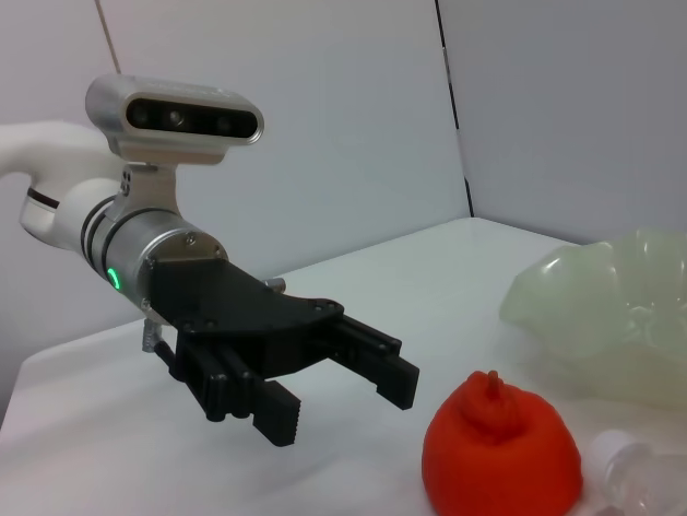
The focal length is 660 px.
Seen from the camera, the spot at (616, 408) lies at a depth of 0.419 metres.
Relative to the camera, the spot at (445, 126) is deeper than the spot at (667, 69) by 0.332 metres.
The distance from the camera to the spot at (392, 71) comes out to 0.846 metres.
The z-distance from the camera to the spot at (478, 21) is 0.778 metres.
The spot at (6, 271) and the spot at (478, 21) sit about 0.612 metres from each other.
